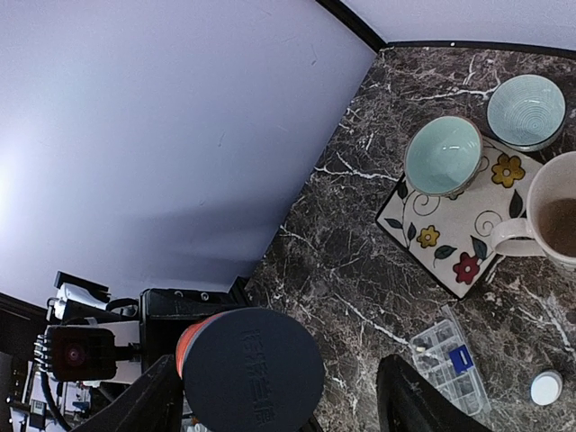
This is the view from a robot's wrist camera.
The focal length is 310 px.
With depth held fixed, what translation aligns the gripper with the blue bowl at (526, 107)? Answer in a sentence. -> Move the gripper 32.9 centimetres to the right and 8.8 centimetres up.
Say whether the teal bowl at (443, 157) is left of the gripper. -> No
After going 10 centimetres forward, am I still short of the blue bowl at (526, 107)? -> Yes
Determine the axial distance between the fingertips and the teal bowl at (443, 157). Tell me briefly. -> Approximately 32.7 centimetres.
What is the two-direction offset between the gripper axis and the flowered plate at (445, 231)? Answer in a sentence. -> To line the gripper up with the flowered plate at (445, 231) in its own frame, it should move 22.8 centimetres to the right and 9.8 centimetres down.
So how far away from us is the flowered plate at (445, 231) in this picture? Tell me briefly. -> 38.6 centimetres or so.
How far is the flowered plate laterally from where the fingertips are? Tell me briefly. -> From here, 22.8 centimetres to the right.
